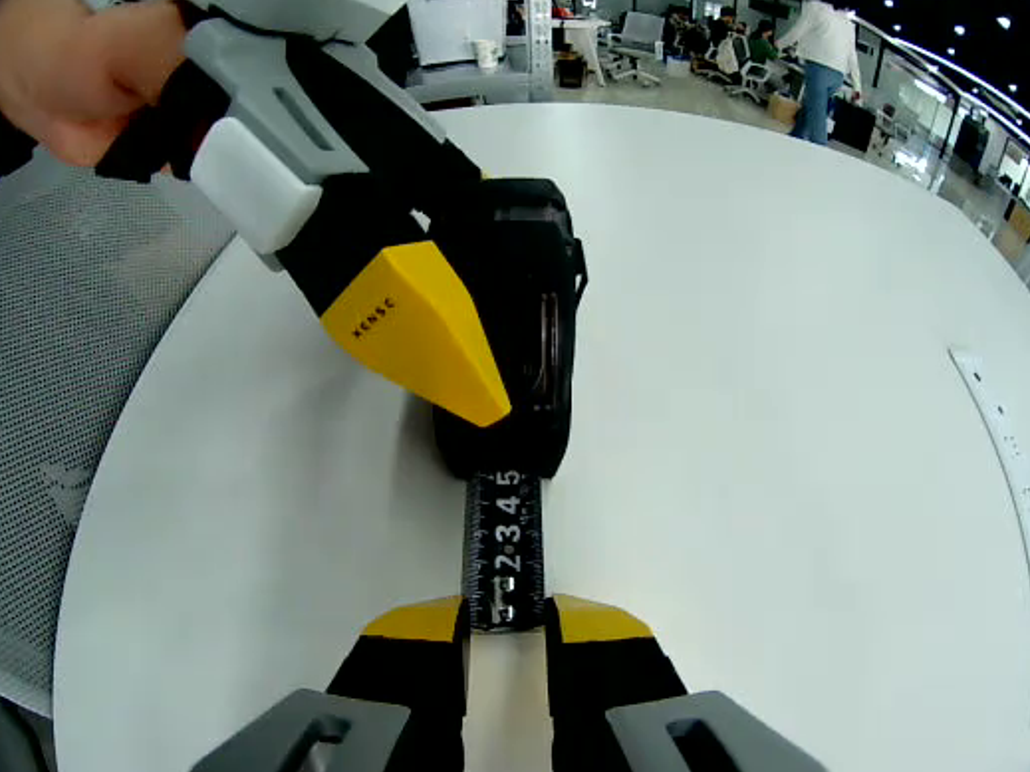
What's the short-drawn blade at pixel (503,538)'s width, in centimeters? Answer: 2.2 centimeters
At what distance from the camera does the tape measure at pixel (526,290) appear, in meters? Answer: 0.112 meters
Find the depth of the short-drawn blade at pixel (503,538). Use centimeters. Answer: 11.8 centimeters
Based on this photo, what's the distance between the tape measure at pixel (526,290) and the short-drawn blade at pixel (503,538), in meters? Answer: 0.071 meters
